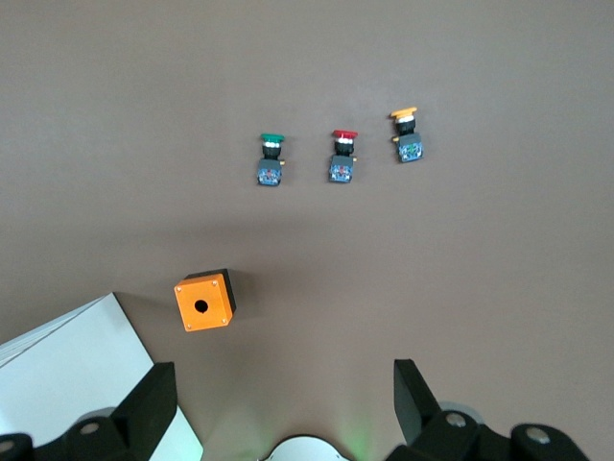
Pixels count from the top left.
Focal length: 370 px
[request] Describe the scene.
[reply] Three small parts with colored caps lie in a loose row on a plain greyish-brown surface, with an orange and black box below them. A white object is at the lower left, and a white rounded shape shows at the bottom edge. Black gripper parts reach in from the bottom corners.
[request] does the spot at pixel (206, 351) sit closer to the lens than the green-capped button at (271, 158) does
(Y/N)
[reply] N
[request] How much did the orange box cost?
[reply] The photo doesn't show what the orange box cost, so I can't tell.
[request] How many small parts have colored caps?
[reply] Three.
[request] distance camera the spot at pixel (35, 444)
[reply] 410 millimetres
